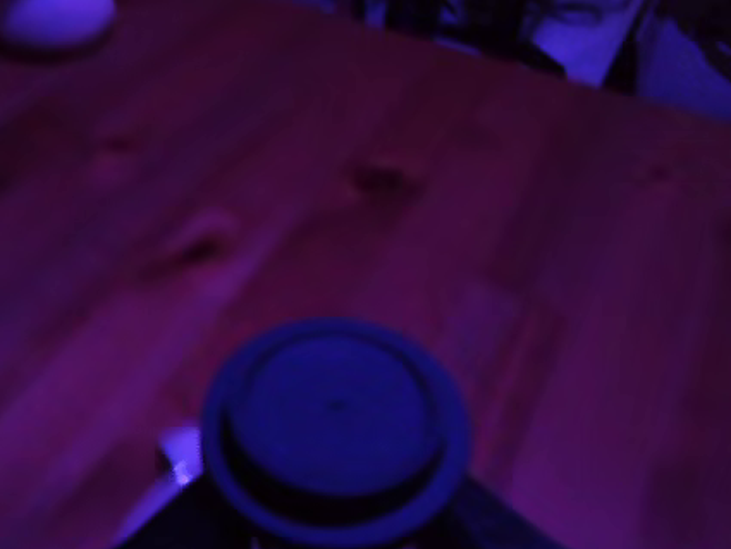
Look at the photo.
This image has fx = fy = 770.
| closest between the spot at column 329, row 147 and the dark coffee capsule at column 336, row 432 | The dark coffee capsule at column 336, row 432. |
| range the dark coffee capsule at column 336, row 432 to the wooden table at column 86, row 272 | 29.0 centimeters. |
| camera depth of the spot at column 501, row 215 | 40.9 centimeters. |
